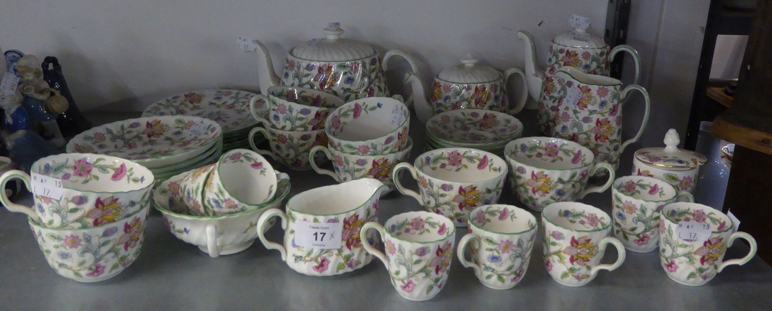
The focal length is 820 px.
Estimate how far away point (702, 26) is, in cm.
97.8
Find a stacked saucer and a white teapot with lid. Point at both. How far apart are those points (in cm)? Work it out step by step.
Stacked saucer: pixel (156, 142), depth ~ 92.6 cm
White teapot with lid: pixel (331, 67), depth ~ 95.9 cm
Offset across the image ~ 21.5 cm
Depth offset = 95.9 - 92.6 = 3.3 cm
Total distance = sqrt(offset across the image**2 + depth offset**2) = sqrt(21.5**2 + 3.3**2) = 21.8 cm
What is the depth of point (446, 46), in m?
1.090
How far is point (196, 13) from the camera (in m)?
1.053
